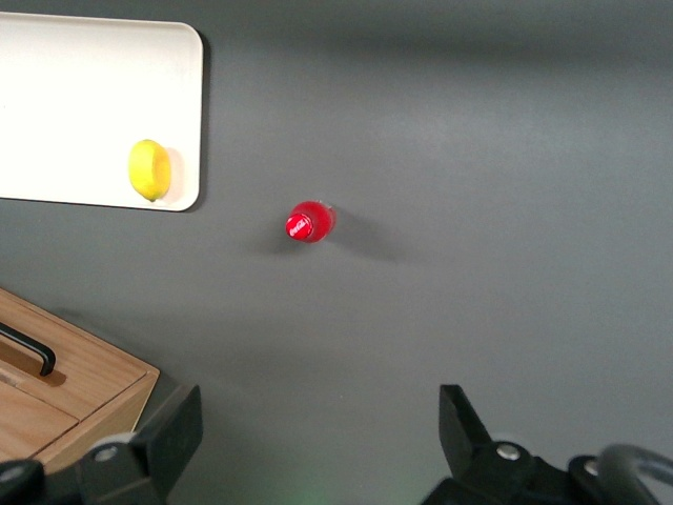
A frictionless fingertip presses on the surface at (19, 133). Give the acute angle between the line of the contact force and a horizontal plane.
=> 90°
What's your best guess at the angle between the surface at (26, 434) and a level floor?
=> 76°
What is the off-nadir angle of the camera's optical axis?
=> 8°
